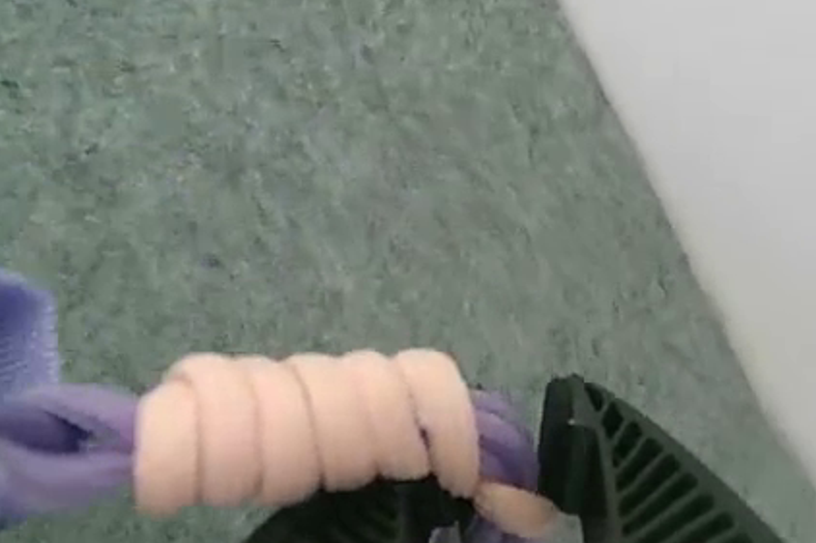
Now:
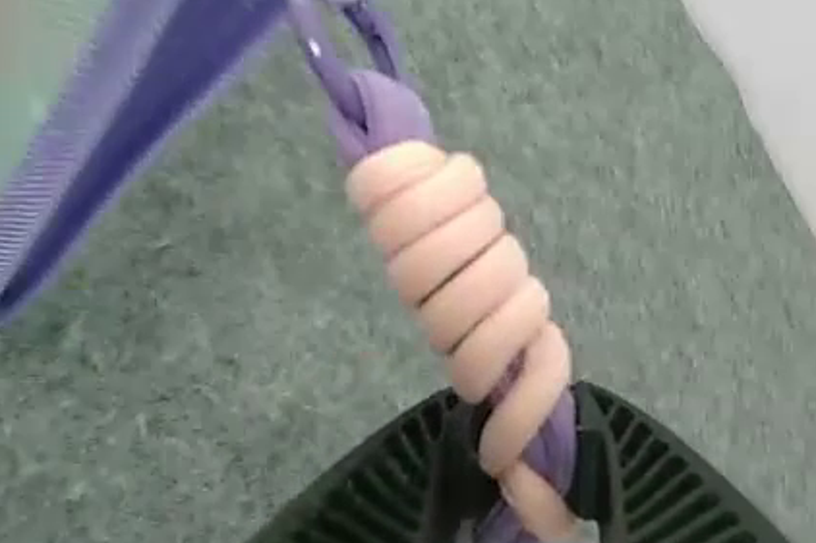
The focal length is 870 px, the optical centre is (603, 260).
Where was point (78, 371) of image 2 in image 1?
out of view
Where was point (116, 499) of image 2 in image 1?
out of view
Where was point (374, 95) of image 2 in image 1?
moved
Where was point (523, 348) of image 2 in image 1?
moved
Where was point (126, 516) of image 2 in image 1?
out of view
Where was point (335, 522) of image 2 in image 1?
on the gripper
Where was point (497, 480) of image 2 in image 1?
on the gripper
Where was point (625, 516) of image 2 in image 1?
on the gripper
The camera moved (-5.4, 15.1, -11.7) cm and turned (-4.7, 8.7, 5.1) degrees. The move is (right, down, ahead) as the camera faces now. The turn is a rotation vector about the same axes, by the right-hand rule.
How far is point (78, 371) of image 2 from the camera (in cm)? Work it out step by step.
In image 1: out of view, so can't triangulate
Depth by eye ~ 27.9 cm
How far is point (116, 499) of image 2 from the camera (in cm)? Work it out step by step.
In image 1: out of view, so can't triangulate
Depth by eye ~ 28.1 cm
